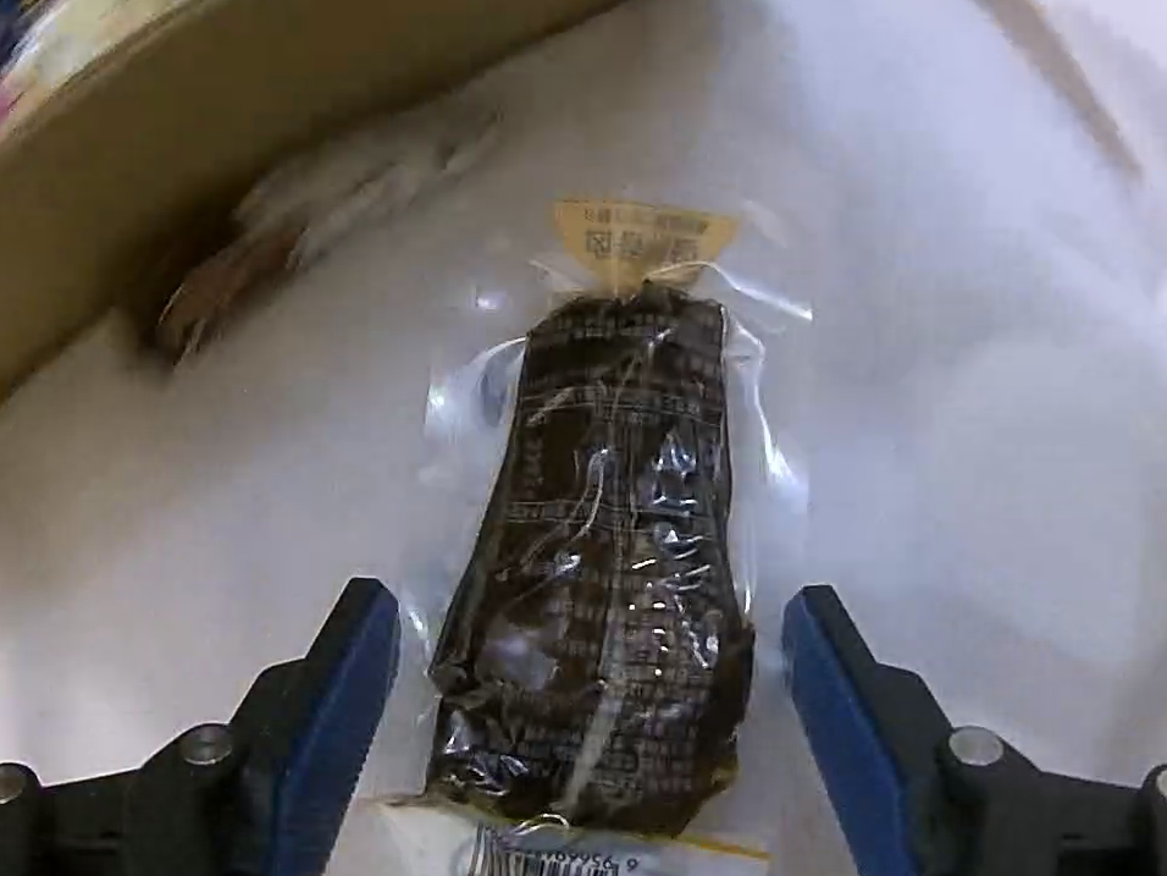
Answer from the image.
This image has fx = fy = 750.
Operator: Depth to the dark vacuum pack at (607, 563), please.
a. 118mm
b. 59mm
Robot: a.
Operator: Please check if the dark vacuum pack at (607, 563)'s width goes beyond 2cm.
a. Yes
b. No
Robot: a.
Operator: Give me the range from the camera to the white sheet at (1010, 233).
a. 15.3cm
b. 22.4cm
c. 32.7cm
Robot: a.
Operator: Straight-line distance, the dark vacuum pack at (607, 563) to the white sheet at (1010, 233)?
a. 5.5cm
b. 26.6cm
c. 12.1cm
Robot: c.
